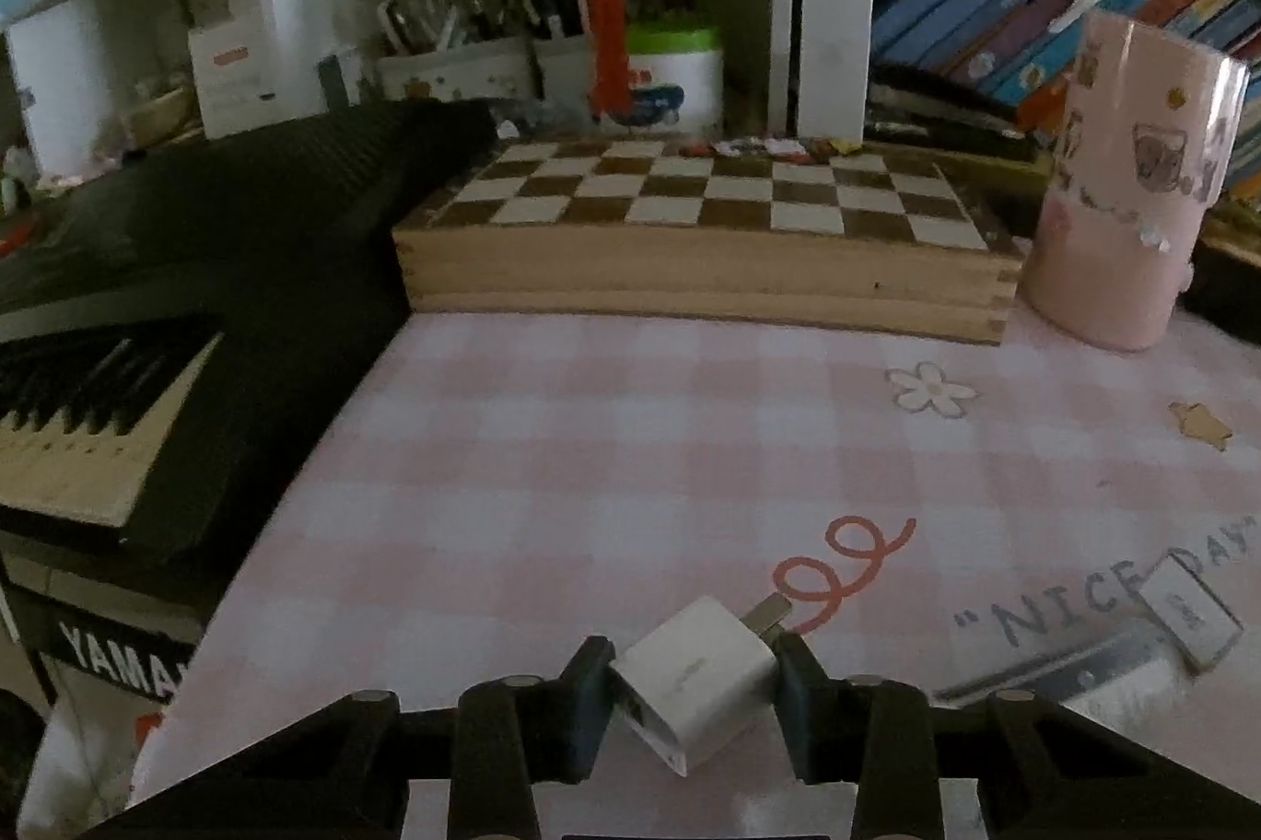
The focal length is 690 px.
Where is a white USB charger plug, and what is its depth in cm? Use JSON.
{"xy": [696, 677], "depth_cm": 12.9}
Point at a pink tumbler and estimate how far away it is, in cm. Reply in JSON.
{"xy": [1130, 200], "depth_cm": 25.0}
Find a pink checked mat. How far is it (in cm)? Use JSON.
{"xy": [604, 448], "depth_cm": 24.5}
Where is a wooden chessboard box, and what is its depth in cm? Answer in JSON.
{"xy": [696, 236], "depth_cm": 27.7}
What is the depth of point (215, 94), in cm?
43.9
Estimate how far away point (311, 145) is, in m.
0.369
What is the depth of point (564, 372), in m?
0.277
